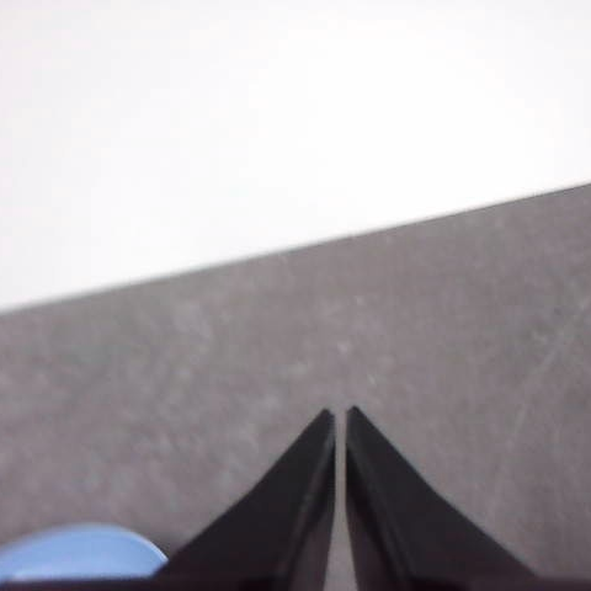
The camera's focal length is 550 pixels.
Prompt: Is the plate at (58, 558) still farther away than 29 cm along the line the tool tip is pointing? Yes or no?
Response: No.

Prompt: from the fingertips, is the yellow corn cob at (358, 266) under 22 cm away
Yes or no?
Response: Yellow corn cob not visible.

